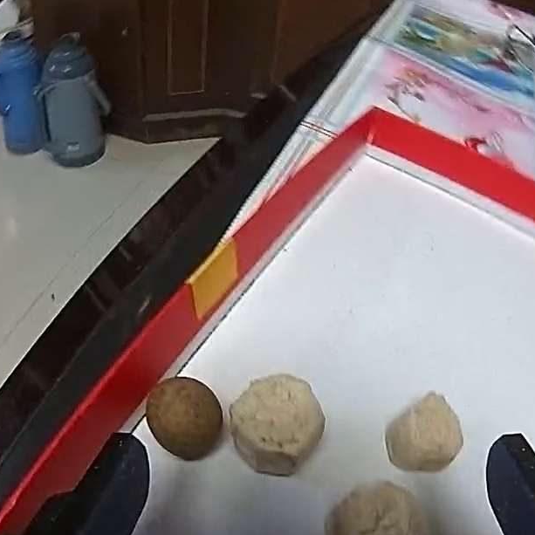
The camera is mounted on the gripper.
- With pixel x increasing to the right, is the image centre's x minus the beige chunk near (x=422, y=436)'s x-coordinate positive or negative?
- negative
- Which way, right or left, should the view swing so the shot moves off the brown round fruit near (x=181, y=413) and onto the beige chunk?
- right
- Would the brown round fruit near (x=181, y=413) be in the half of this photo touching the neighbouring image if the neighbour went on the left?
- yes
